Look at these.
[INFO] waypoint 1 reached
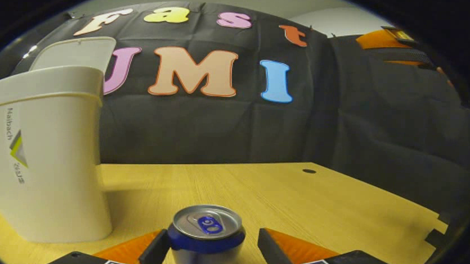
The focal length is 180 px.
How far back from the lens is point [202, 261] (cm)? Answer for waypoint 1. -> 9.9 cm
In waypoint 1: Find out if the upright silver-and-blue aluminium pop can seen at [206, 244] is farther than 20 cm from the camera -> no
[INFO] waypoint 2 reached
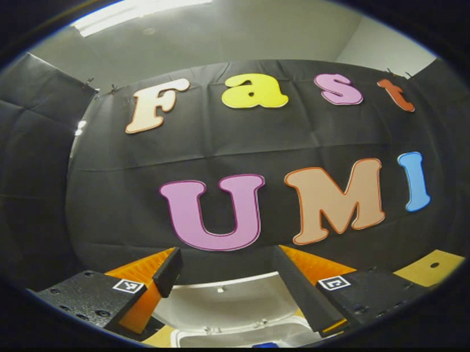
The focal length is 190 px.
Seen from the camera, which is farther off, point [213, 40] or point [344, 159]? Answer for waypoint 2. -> point [213, 40]
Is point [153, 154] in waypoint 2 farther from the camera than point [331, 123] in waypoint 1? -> no
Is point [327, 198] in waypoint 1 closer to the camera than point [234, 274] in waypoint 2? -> yes
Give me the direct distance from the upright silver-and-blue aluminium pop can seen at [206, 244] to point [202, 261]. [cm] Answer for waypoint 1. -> 2.2 cm
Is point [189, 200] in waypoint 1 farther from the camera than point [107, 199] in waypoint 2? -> no
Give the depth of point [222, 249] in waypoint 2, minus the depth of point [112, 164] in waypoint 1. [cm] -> -7.2 cm
